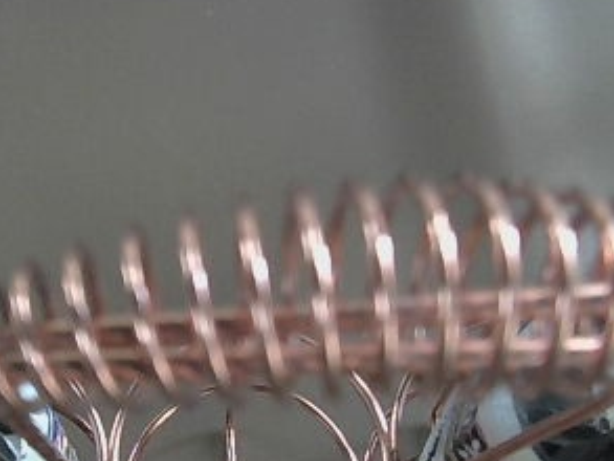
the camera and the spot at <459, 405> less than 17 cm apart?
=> No
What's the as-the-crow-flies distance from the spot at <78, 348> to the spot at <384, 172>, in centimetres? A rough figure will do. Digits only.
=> 34
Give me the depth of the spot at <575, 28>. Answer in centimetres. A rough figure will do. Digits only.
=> 50
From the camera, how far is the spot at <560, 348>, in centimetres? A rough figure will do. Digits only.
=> 12
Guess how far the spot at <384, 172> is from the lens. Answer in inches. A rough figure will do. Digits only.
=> 18
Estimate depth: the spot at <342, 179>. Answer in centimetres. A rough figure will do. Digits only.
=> 45
